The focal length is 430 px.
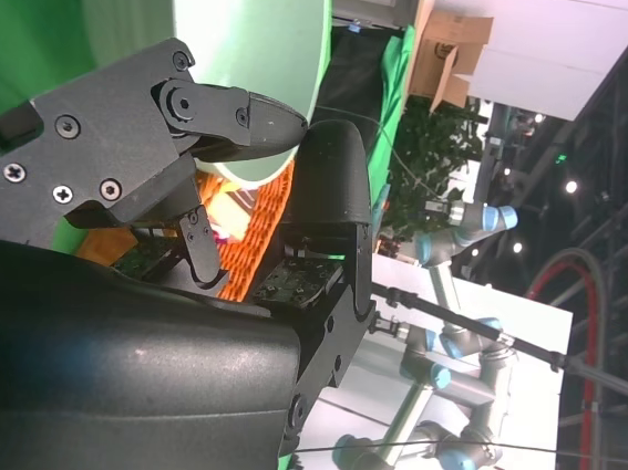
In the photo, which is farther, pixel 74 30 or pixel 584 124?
pixel 584 124

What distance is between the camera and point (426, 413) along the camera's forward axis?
5.366ft

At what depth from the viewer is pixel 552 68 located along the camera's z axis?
2324 millimetres

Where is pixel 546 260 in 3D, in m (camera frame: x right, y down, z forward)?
(2.564, 0.280, 4.769)

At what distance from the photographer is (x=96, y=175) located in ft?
0.298

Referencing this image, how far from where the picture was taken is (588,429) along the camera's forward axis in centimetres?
318.3

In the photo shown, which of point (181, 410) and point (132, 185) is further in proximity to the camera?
point (132, 185)

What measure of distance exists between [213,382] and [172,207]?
0.291 feet

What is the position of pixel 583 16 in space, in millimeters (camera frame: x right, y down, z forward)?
(1297, -1058, 2065)

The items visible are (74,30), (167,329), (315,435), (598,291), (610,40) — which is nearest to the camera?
(167,329)

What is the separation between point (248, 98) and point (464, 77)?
256.5 cm

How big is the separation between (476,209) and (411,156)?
9.992ft

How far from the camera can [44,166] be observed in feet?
0.266

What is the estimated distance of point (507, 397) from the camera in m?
1.563

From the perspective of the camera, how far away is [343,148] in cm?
16.1

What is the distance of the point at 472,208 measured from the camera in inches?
48.98

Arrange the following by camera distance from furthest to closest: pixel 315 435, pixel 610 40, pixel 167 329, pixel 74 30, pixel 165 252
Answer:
1. pixel 610 40
2. pixel 315 435
3. pixel 74 30
4. pixel 165 252
5. pixel 167 329

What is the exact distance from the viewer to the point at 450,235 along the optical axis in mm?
1525

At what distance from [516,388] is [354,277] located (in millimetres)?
1913

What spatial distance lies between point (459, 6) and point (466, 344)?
66.61 inches

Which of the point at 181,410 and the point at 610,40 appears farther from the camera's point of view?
the point at 610,40

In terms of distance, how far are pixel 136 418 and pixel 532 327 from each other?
2061 millimetres

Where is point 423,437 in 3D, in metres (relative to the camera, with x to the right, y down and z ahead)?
(0.383, 0.708, 1.511)
